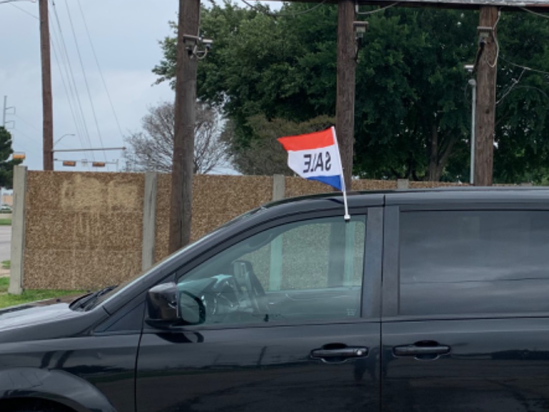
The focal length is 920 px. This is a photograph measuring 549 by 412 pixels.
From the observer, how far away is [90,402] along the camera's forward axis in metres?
4.40

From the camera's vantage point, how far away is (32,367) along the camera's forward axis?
4.46 meters

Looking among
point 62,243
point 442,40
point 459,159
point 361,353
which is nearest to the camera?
point 361,353

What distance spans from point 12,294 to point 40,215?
1.28 meters

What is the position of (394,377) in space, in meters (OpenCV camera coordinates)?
(0.56, 0.79, 4.26)

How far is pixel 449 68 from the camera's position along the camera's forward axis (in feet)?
80.7

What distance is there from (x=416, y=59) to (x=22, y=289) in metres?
12.9

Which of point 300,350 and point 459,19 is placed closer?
point 300,350

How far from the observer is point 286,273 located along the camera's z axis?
463 cm

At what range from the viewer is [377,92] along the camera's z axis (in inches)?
944

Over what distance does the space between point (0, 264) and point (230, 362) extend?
20675 mm

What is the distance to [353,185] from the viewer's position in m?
13.1

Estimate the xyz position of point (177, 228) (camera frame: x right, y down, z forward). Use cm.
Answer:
(-127, 30, 1259)

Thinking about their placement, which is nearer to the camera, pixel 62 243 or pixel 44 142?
pixel 62 243

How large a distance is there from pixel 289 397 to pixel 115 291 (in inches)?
42.7

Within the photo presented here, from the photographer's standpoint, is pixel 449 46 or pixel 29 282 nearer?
pixel 29 282

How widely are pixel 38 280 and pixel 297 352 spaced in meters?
11.5

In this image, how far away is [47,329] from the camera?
453cm

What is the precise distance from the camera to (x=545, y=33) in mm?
24427

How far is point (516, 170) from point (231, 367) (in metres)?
25.2

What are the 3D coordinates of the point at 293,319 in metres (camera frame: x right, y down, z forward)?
(0.10, 0.54, 4.42)

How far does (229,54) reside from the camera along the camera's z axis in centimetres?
2826

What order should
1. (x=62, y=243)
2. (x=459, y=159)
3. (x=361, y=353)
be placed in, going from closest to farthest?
(x=361, y=353) → (x=62, y=243) → (x=459, y=159)
